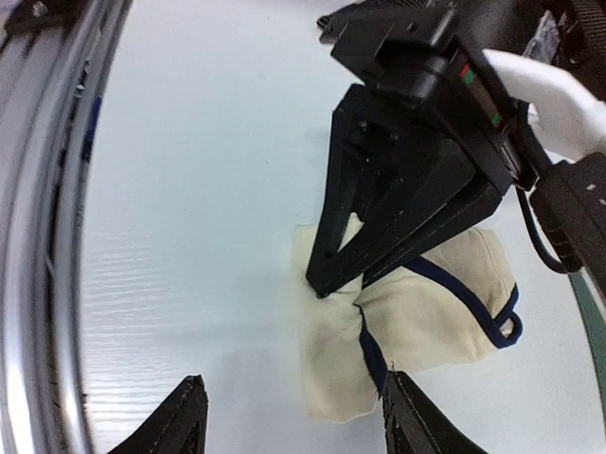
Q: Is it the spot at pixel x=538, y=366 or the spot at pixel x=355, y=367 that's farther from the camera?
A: spot at pixel x=538, y=366
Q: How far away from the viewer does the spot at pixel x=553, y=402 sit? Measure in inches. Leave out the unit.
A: 6.9
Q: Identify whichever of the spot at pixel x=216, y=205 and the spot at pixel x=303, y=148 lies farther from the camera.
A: spot at pixel x=303, y=148
